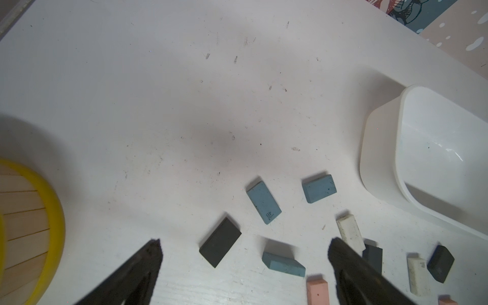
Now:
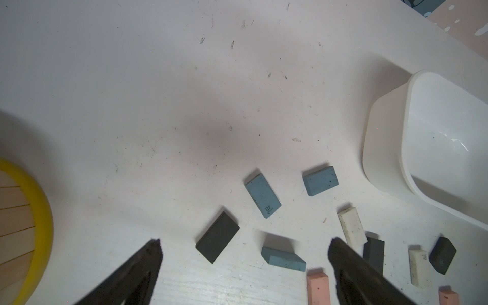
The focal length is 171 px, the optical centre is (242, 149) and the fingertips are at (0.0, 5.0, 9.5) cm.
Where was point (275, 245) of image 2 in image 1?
[275, 251]
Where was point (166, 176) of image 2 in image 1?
[172, 182]
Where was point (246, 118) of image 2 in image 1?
[248, 128]
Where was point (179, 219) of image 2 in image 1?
[184, 224]
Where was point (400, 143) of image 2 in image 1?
[394, 153]
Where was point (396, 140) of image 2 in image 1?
[390, 150]
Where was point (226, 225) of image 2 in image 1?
[229, 230]
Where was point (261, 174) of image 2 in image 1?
[262, 182]
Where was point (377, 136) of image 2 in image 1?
[373, 146]
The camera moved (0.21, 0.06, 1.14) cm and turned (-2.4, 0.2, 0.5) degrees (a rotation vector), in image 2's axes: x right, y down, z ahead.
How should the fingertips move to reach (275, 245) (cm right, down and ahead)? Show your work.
In image 1: (275, 251)
Lens distortion: small
With the camera's turn undone = (275, 251) rotated by (2.4, -0.2, -0.5) degrees = (274, 241)
Parallax in y = 241 − 245 = -4 px, too small to triangulate
Estimated depth ≈ 20.9 cm
Right of the camera ≈ 4.0 cm
Down from the camera ≈ 11.0 cm
Offset = (right, down, depth) − fingertips = (4.0, 11.0, 20.9) − (0.0, 5.0, 9.5) = (4.0, 6.0, 11.4) cm
Would the fingertips close on that exact spot? no
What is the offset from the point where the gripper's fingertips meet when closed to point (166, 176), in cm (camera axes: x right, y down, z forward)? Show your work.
In image 1: (172, 182)
Lens distortion: small
With the camera's turn undone = (172, 182) rotated by (2.4, -0.2, -0.5) degrees = (172, 175)
Parallax in x = 172 − 166 = 6 px, too small to triangulate
Estimated depth ≈ 19.1 cm
Right of the camera ≈ -8.6 cm
Down from the camera ≈ 2.8 cm
Offset = (right, down, depth) − fingertips = (-8.6, 2.8, 19.1) − (0.0, 5.0, 9.5) = (-8.6, -2.2, 9.6) cm
Would the fingertips close on that exact spot? no
